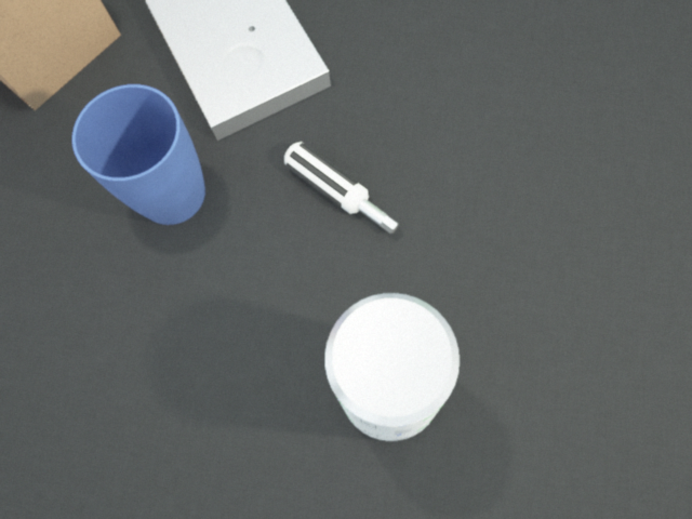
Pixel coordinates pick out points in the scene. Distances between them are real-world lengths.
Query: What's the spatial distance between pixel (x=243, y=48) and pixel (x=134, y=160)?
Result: 12.4 centimeters
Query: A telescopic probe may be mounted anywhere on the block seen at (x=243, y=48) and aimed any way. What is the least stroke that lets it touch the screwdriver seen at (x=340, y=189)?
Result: 4.1 centimeters
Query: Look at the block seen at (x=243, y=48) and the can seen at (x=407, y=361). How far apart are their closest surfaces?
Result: 19.6 centimeters
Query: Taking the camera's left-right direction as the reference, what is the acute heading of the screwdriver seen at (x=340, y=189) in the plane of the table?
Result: 40°
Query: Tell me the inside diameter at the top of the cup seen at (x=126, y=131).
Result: 6.4 centimeters
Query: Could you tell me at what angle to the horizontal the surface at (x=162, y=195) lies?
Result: 86°
